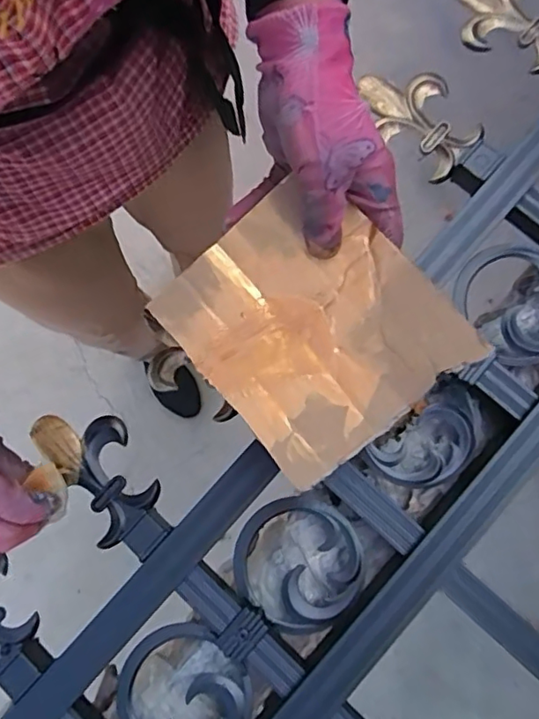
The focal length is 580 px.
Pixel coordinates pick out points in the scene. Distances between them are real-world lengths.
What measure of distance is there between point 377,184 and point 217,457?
3.005 ft

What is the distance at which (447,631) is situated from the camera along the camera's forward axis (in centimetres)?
103.3

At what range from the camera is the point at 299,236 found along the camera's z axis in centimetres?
35.0

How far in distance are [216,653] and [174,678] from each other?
0.123 feet

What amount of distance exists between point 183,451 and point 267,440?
0.851 meters

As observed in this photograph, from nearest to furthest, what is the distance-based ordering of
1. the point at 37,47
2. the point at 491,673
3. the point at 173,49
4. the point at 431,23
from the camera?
the point at 37,47, the point at 173,49, the point at 491,673, the point at 431,23

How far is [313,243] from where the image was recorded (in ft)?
1.108

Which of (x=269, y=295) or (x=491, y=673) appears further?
(x=491, y=673)

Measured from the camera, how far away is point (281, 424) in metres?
0.360

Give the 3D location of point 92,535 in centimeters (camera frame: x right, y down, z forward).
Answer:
(-35.3, 35.1, 115.0)

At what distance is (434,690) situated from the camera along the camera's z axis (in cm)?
104.7

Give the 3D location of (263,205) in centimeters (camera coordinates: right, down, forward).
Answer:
(-0.3, -9.2, 34.4)

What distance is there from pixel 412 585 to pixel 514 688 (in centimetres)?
82.1

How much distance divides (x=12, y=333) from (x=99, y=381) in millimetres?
218

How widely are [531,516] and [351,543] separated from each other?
882 mm

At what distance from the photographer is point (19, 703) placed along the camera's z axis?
1.372ft

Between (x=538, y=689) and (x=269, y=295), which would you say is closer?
(x=269, y=295)

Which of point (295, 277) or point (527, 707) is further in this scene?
point (527, 707)

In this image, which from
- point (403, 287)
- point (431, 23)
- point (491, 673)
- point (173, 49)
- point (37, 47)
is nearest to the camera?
point (37, 47)

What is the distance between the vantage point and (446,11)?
1.239m

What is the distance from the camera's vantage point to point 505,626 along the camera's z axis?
0.422 metres

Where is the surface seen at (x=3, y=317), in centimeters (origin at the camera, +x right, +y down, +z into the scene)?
(-57.0, -9.0, 123.4)

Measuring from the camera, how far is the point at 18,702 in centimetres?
41.8
